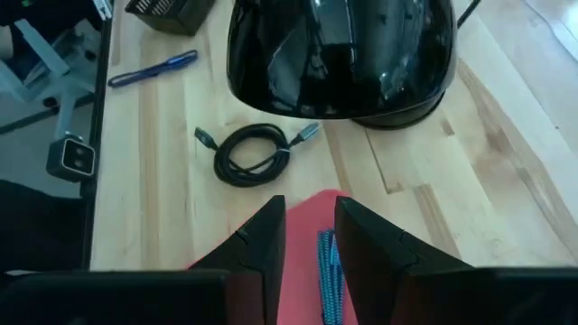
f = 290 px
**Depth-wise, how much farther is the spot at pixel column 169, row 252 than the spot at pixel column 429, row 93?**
Approximately 20.3 cm.

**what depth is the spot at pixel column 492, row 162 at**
Approximately 29.2 cm.

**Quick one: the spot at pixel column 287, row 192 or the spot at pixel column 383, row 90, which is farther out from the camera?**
The spot at pixel column 287, row 192.

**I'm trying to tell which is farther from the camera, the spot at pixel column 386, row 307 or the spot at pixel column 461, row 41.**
The spot at pixel column 461, row 41.

